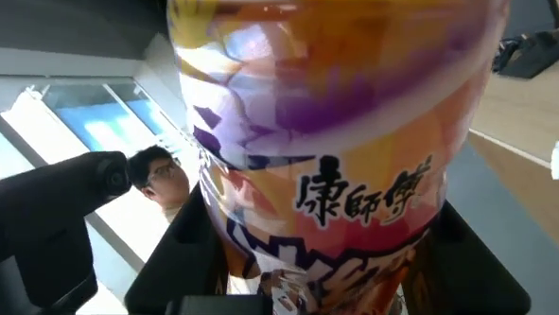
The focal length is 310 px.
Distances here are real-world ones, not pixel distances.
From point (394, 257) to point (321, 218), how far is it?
0.083ft

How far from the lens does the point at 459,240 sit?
0.260 ft

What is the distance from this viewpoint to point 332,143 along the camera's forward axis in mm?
57

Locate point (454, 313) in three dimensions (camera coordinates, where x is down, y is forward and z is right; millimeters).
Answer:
(33, 63, 37)

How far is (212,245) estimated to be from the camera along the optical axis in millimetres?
79

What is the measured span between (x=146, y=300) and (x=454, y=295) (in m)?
0.066

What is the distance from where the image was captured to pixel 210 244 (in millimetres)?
79

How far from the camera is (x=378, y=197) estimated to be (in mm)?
63

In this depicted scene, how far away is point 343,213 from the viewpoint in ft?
0.210

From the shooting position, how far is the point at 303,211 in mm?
64

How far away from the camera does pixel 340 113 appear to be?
5.5cm

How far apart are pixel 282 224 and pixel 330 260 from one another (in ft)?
0.049

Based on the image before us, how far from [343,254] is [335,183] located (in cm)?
2.0

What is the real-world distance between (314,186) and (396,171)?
17 mm

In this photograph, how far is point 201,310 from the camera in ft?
0.197

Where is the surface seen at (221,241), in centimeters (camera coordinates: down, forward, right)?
(2.2, 8.2, -1.5)

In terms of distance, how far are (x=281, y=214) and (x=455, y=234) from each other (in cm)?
5.1

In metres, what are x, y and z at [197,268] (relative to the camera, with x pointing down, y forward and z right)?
(0.026, 0.073, -0.019)
